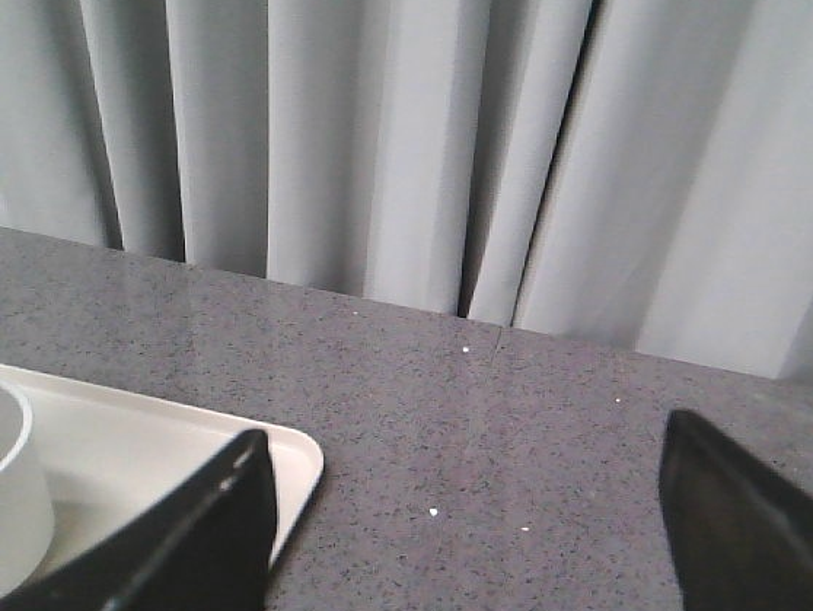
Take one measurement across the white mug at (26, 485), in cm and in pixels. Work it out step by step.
Real size ≈ 9.3 cm
Edges: (26, 398), (26, 576)
Size in pixels = 576 − 398 = 178 px
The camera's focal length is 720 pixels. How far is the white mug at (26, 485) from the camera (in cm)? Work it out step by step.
Depth = focal length × real size ÷ size in pixels = 720 × 9.3 ÷ 178 = 37.6 cm
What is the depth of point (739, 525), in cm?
8.6
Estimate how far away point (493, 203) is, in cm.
62.2
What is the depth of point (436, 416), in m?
0.535
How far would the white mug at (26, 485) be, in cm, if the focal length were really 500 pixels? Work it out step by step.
Depth = focal length × real size ÷ size in pixels = 500 × 9.3 ÷ 178 = 26.1 cm
